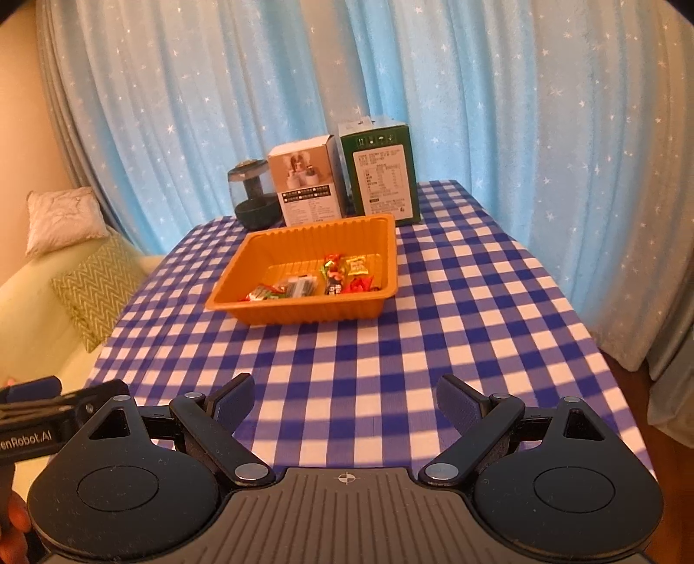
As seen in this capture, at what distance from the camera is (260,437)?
0.335 metres

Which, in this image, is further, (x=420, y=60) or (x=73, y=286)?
(x=73, y=286)

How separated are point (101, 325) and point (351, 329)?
4.023ft

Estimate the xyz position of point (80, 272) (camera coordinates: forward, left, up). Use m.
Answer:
(1.043, 1.135, 0.121)

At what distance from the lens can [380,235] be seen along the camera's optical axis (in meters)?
0.558

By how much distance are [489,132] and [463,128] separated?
0.332 feet

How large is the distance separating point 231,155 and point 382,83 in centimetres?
56.5

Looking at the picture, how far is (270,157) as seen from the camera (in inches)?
25.61

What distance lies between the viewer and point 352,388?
14.59 inches

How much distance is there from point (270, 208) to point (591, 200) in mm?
920

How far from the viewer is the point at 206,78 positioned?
0.822 metres

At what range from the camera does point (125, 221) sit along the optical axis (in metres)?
1.341

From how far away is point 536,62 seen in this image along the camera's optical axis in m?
0.559

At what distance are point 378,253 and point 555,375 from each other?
363mm

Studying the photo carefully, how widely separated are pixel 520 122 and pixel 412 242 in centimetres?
52.3

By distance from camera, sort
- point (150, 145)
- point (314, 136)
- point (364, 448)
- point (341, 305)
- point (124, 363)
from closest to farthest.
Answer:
point (364, 448)
point (341, 305)
point (124, 363)
point (314, 136)
point (150, 145)

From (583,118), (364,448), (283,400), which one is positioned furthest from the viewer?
(583,118)

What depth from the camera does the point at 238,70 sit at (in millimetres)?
793

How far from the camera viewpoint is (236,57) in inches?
30.04

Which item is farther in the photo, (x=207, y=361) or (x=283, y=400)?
(x=207, y=361)

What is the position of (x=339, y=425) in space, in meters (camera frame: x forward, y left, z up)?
(0.332, 0.007, -0.135)

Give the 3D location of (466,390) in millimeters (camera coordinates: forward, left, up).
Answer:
(103, -41, -31)

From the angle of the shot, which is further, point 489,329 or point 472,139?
point 472,139
